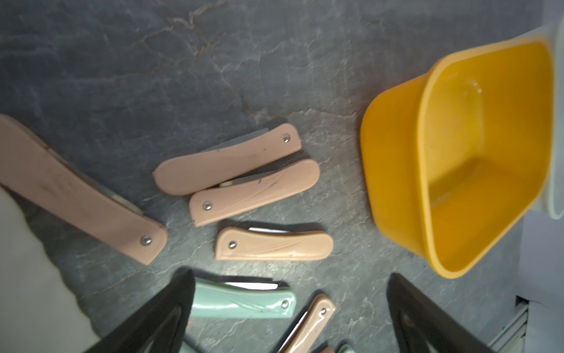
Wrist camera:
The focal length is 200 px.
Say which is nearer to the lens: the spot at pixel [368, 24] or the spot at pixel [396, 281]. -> The spot at pixel [396, 281] is closer.
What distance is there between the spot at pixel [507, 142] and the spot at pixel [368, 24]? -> I get 9.1 inches.
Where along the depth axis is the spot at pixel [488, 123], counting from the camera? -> Somewhere near 10.2 inches.
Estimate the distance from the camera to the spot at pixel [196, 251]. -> That's 5.4 inches.
